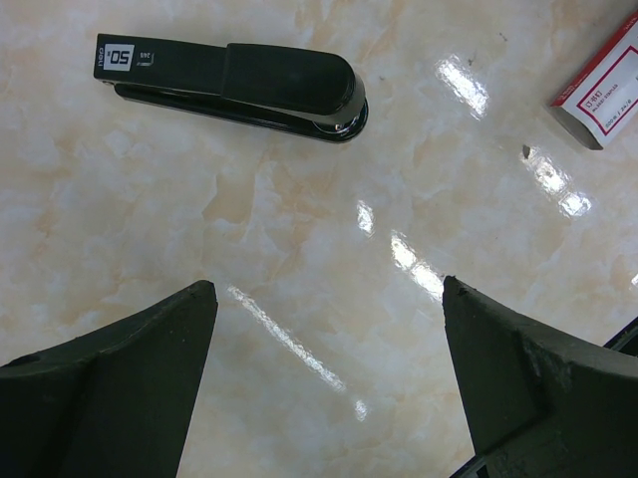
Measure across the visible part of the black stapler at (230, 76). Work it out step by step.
Physical size ≈ 14.7 cm
Edge pixels: (97, 49), (367, 105)
Size in pixels = sqrt((367 - 97)^2 + (105 - 49)^2) = 276 px
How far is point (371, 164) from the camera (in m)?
0.243
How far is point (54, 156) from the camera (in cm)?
24.6
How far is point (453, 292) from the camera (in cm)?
13.4
